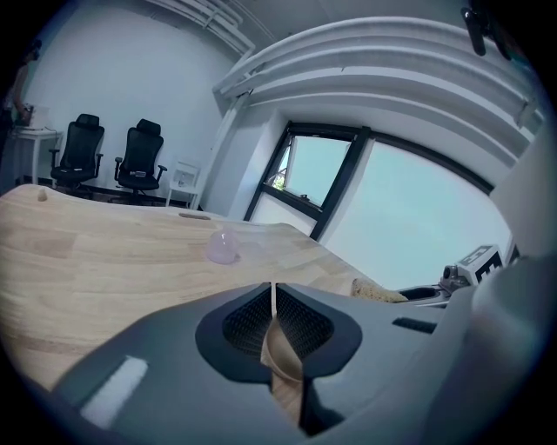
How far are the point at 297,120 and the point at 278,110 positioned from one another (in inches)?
9.86

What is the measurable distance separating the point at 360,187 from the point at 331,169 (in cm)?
38.3

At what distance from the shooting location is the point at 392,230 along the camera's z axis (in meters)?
0.809

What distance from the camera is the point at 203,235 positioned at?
36.1 centimetres

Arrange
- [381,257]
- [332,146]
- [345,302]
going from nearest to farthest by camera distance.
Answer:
[345,302]
[381,257]
[332,146]

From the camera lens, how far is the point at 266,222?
1574 mm

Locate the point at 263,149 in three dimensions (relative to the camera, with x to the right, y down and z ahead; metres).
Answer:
(-0.158, -0.805, 1.410)

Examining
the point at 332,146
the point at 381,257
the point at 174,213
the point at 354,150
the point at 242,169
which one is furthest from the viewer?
the point at 242,169

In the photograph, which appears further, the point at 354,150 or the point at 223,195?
the point at 223,195

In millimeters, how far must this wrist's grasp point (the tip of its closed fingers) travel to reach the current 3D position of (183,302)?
181

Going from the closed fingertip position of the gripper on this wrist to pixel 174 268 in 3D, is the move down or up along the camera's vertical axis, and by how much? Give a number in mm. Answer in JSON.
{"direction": "down", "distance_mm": 41}

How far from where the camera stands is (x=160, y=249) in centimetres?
22.8

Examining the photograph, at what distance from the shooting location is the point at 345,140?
1.060 meters

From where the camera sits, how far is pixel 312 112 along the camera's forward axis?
106.0cm

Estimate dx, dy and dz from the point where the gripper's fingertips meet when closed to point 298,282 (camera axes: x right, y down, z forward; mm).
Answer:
(55, 127, 245)

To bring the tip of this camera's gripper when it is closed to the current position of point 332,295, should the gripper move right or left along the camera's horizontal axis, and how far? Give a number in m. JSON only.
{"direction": "right", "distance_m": 0.028}

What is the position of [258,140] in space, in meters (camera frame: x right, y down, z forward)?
(-0.212, -0.891, 1.339)

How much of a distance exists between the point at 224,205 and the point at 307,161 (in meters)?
1.158

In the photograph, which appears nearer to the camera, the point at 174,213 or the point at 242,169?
the point at 174,213

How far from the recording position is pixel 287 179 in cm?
169.0

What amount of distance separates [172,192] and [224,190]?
35.33 inches

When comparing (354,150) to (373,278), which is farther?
(354,150)

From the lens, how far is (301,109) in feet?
3.545

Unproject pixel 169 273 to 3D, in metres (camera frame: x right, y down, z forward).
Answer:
(-0.197, 0.099, 0.192)

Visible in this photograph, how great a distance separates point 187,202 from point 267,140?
1.593 m

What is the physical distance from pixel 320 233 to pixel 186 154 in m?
2.155

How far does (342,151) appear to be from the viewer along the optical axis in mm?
1139
